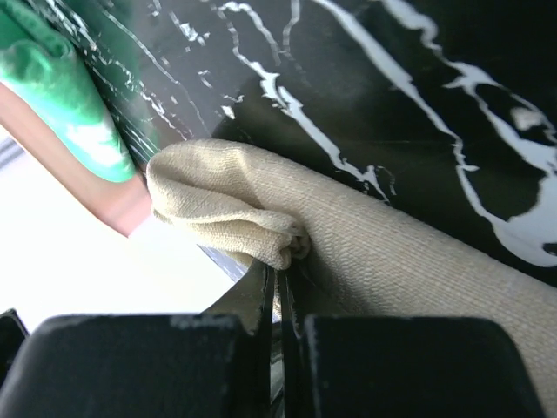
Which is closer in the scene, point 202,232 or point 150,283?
point 202,232

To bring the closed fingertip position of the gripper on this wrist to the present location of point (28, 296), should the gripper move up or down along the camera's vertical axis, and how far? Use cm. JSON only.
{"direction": "down", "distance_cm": 14.1}

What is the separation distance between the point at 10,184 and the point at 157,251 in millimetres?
316

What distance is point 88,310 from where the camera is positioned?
0.668 meters

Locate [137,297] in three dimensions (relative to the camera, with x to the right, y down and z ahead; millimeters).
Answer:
(-297, 173, 695)

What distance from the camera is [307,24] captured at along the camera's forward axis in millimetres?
69

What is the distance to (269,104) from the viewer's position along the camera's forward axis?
0.336 feet

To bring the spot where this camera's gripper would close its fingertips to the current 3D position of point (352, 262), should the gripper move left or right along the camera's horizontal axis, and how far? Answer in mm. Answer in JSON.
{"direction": "right", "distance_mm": 21}

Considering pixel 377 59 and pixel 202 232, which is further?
pixel 202 232

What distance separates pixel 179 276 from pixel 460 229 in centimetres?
70.4

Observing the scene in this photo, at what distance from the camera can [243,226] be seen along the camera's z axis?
11.7 centimetres

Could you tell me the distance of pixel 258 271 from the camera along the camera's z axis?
112 mm

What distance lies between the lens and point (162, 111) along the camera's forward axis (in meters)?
0.189

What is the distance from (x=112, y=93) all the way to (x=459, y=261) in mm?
252

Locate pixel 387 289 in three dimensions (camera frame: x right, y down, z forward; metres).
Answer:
(0.027, 0.020, 0.087)

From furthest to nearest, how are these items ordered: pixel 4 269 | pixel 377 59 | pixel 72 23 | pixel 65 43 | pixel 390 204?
pixel 4 269, pixel 65 43, pixel 72 23, pixel 390 204, pixel 377 59

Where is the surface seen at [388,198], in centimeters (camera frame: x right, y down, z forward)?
(2.9, -0.4, 9.4)

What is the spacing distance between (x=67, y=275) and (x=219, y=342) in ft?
2.529

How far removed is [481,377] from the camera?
3.0cm

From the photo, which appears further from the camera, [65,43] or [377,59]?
[65,43]

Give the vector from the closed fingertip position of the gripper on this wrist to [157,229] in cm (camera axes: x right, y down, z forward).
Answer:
(-26.5, 1.6, 57.7)

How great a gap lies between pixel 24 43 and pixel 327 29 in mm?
222

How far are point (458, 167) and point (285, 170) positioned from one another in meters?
0.056

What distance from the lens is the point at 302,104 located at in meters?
0.090

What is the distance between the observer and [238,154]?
0.126 metres

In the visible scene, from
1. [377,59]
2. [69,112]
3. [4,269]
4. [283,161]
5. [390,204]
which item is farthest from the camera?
[4,269]

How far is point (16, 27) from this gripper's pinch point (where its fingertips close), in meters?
0.246
